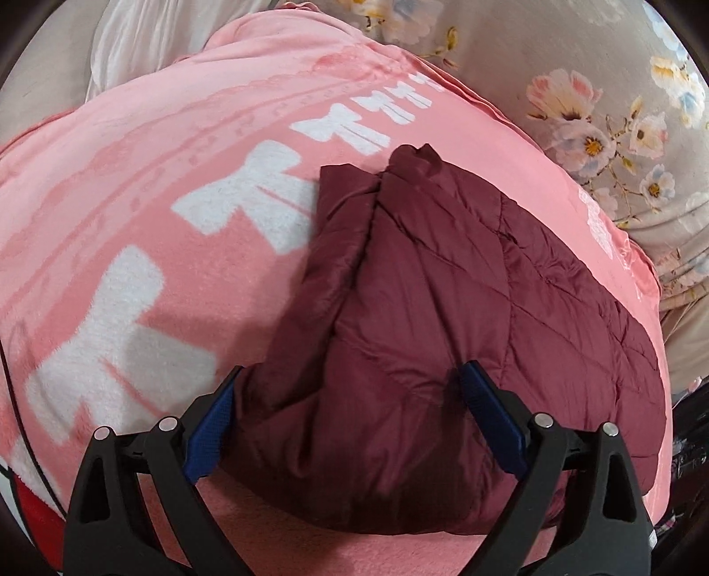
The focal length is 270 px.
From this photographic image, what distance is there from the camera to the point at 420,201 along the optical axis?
5.59 inches

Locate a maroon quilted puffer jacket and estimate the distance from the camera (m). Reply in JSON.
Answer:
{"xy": [443, 288], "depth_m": 0.120}

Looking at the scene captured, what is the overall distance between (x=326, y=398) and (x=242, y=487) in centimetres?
5.9

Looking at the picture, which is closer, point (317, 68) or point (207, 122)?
point (207, 122)

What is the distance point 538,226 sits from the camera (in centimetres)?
18.8

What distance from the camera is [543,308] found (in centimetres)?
14.4

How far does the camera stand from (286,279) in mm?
146

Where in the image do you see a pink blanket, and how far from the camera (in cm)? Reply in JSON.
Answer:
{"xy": [132, 222], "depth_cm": 12.6}

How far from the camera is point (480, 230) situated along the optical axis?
150 millimetres

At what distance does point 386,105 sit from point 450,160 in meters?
0.14

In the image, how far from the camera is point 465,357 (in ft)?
0.36

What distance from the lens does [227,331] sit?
4.76 inches

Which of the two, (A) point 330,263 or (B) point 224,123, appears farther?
(B) point 224,123

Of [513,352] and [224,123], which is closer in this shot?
[513,352]

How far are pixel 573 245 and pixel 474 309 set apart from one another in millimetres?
391

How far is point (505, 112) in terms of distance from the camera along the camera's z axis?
0.53 m

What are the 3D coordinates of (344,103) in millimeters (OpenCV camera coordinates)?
(-12, -244, 304)

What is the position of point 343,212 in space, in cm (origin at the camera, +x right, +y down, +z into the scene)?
(-0.6, -4.0, 14.2)

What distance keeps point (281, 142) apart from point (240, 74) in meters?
0.22
